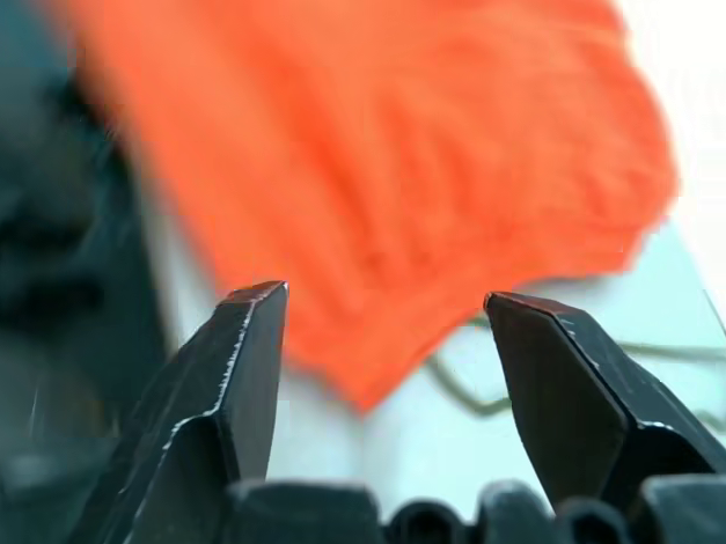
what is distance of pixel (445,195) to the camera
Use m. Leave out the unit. 0.210
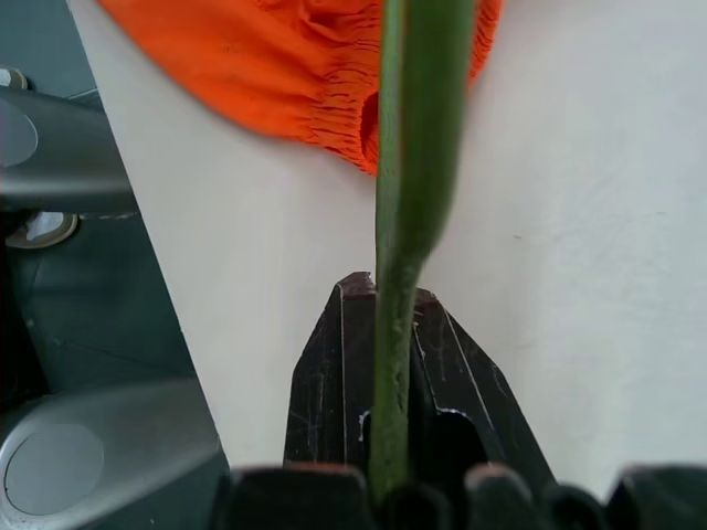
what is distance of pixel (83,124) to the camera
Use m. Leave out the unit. 0.361
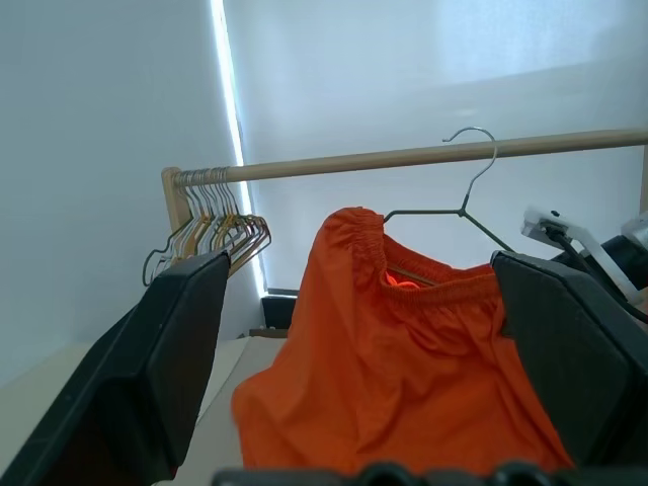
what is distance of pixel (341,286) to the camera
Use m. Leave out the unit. 0.357
